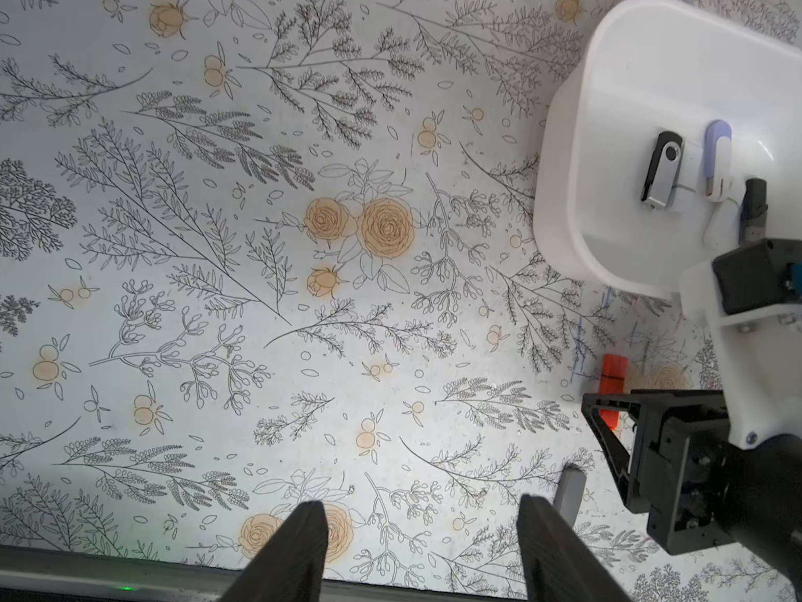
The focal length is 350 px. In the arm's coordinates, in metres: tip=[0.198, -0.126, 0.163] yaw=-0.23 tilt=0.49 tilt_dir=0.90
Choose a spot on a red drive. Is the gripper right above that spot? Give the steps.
Red drive: pixel (613, 367)
Spot straight below the gripper: (363, 381)
Gap right in the picture ≈ 0.197 m
Gap up in the picture ≈ 0.003 m
Picture right, in the arm's axes = (cos(yaw), sin(yaw)) = (cos(-0.23), sin(-0.23)) = (0.974, -0.228)
Picture up, in the arm's axes = (-sin(yaw), cos(yaw)) = (0.228, 0.974)
Move = gap right × picture right + gap up × picture up = 0.197 × (0.974, -0.228) + 0.003 × (0.228, 0.974) = (0.193, -0.042) m
New position = tip + move = (0.198, -0.126) + (0.193, -0.042) = (0.391, -0.168) m
Distance to move = √(0.193² + (-0.042)²) = 0.198 m
Lined up (within 0.02 m)? 0.198 ≥ 0.02, so no
